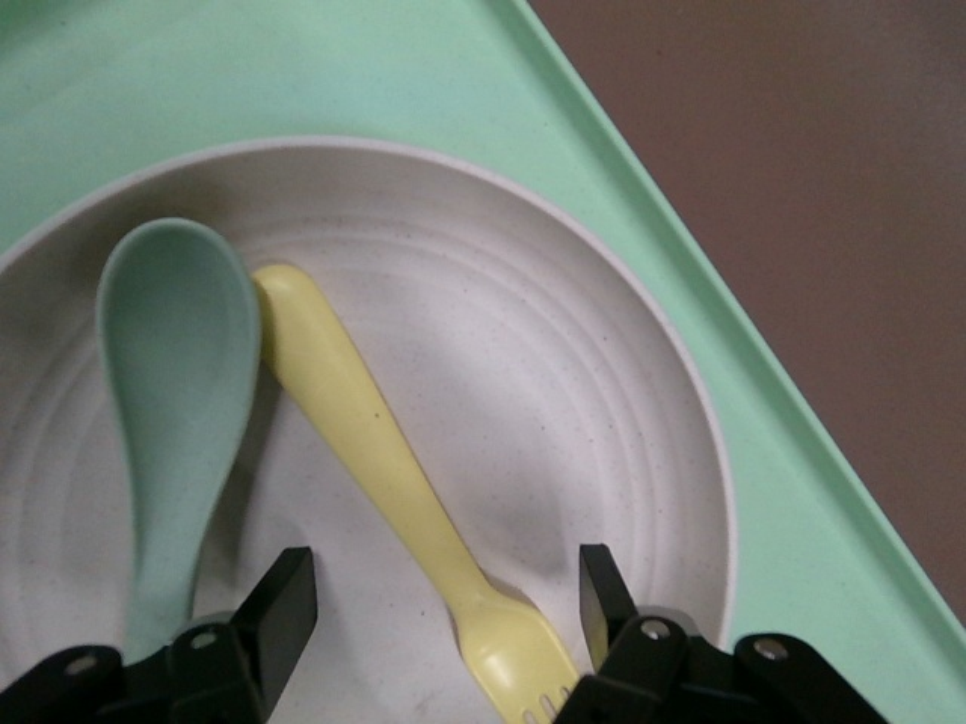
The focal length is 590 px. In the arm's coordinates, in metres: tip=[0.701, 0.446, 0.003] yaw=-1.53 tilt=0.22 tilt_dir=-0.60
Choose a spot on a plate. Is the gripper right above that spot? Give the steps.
Plate: at (541, 385)
Going straight down, the gripper lands at: (448, 576)
Offset right in the image ≈ 0.026 m
Offset up in the image ≈ 0.053 m
Image right, in the arm's axes = (cos(yaw), sin(yaw)) = (cos(-1.53), sin(-1.53)) = (0.041, -0.999)
Image up, in the arm's axes = (-sin(yaw), cos(yaw)) = (0.999, 0.041)
Move = offset right × image right + offset up × image up = 0.026 × (0.041, -0.999) + 0.053 × (0.999, 0.041) = (0.054, -0.024) m
Goal = tip + move = (0.701, 0.446) + (0.054, -0.024) = (0.755, 0.422) m
Length of the move = √(0.054² + (-0.024)²) = 0.059 m
Lined up (within 0.02 m)? 0.059 ≥ 0.02, so no
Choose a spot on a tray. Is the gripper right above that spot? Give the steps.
Tray: at (115, 89)
Going straight down, the gripper lands at: (448, 576)
Offset right in the image ≈ -0.088 m
Offset up in the image ≈ 0.133 m
Image right, in the arm's axes = (cos(yaw), sin(yaw)) = (cos(-1.53), sin(-1.53)) = (0.041, -0.999)
Image up, in the arm's axes = (-sin(yaw), cos(yaw)) = (0.999, 0.041)
Move = offset right × image right + offset up × image up = -0.088 × (0.041, -0.999) + 0.133 × (0.999, 0.041) = (0.129, 0.093) m
Goal = tip + move = (0.701, 0.446) + (0.129, 0.093) = (0.830, 0.539) m
Length of the move = √(0.129² + 0.093²) = 0.159 m
Lined up (within 0.02 m)? 0.159 ≥ 0.02, so no
